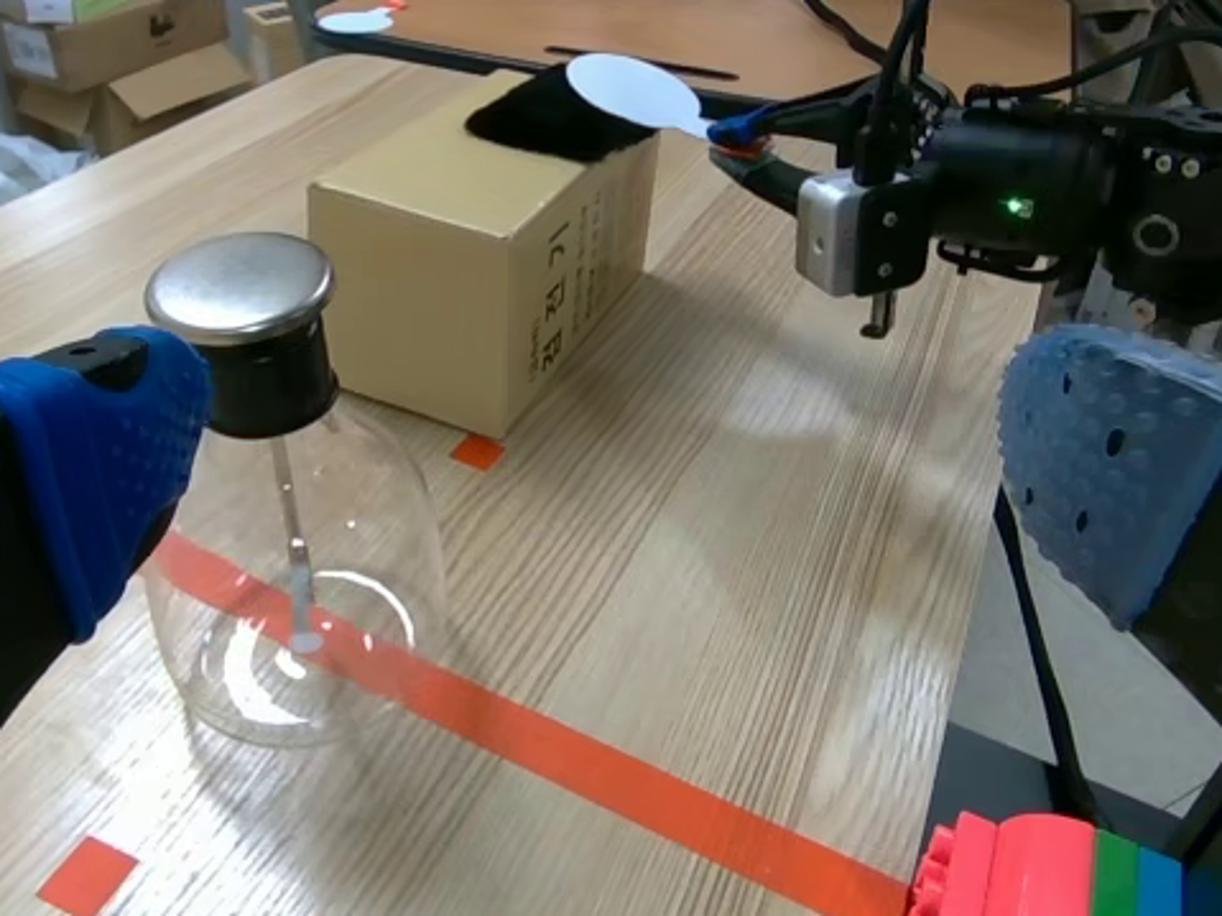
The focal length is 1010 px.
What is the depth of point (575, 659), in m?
0.348
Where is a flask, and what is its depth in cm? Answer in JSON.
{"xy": [294, 580], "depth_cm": 28.7}
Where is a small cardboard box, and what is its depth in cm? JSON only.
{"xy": [156, 29], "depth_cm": 221.0}
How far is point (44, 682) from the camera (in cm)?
33.3
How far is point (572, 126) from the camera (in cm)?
45.7
